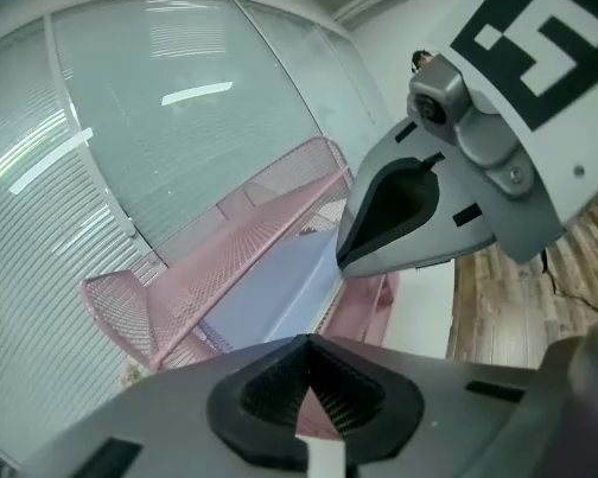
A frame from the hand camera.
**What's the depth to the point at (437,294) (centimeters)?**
roughly 25.4 cm

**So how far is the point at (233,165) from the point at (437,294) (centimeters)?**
roughly 73.8 cm

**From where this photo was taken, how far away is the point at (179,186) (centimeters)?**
roughly 51.8 cm

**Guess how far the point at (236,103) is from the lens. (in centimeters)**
roughly 65.1 cm

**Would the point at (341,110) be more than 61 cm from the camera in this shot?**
yes

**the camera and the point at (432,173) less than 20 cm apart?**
yes

